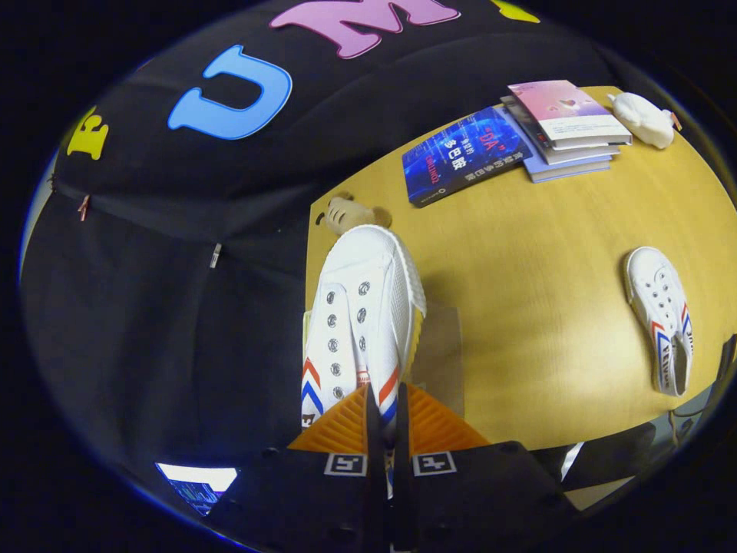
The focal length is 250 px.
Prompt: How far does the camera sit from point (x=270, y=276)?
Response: Roughly 44.3in from the viewpoint.

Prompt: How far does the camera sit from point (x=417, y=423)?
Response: Roughly 3.5in from the viewpoint.

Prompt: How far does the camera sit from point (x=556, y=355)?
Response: Roughly 10.6in from the viewpoint.

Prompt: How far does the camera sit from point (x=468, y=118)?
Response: Roughly 16.4in from the viewpoint.

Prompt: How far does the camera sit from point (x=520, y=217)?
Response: Roughly 14.2in from the viewpoint.

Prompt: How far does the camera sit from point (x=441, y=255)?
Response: Roughly 18.1in from the viewpoint.

